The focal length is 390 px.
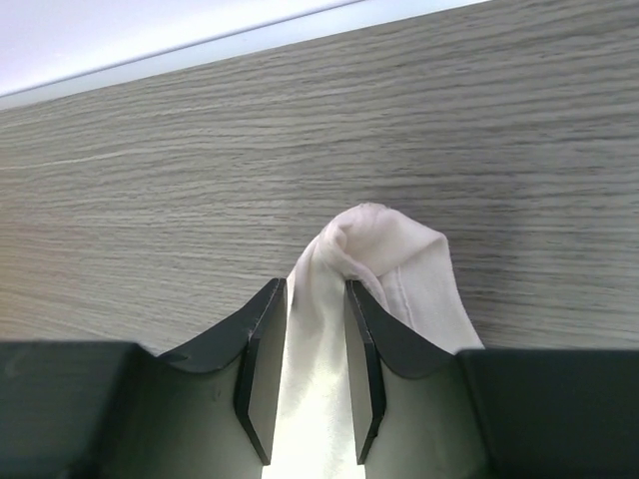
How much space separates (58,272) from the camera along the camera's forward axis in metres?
0.26

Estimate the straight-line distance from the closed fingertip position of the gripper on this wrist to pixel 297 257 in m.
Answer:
0.02

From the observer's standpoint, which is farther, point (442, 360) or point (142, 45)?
point (142, 45)

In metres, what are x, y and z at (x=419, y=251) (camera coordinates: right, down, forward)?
(0.035, 0.005, 0.138)

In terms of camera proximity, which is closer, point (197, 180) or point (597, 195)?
point (597, 195)

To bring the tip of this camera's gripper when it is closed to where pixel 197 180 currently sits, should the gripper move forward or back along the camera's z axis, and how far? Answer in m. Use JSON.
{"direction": "forward", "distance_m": 0.046}

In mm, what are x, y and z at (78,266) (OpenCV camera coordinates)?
(-157, 18, 251)

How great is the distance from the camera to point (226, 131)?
0.605 ft

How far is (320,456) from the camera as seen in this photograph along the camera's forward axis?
15.8cm

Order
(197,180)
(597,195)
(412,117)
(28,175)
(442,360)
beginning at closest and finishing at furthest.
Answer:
(442,360) < (597,195) < (412,117) < (197,180) < (28,175)

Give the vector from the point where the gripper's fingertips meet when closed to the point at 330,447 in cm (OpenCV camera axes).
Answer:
(0.7, 6.5, 0.6)

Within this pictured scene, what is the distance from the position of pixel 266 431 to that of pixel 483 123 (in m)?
0.12

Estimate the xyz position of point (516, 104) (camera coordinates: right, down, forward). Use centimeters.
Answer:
(6.3, -4.3, 12.5)

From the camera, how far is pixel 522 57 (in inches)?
4.86

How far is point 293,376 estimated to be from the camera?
159mm

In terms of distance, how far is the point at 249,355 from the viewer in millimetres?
76

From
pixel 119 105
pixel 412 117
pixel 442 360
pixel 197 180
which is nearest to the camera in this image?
pixel 442 360

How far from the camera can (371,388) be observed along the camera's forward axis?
0.07 metres

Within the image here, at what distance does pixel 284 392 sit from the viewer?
0.16 metres

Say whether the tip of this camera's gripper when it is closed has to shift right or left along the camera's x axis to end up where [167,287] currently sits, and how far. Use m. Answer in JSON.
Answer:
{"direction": "left", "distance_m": 0.080}

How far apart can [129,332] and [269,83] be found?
16.3 cm

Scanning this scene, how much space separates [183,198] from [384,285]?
11.8cm

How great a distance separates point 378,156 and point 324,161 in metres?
0.02

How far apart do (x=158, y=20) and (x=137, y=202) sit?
0.09 metres

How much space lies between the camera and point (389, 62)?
0.474 ft

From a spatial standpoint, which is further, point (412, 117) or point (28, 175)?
point (28, 175)

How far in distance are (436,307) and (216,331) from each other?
7.8cm
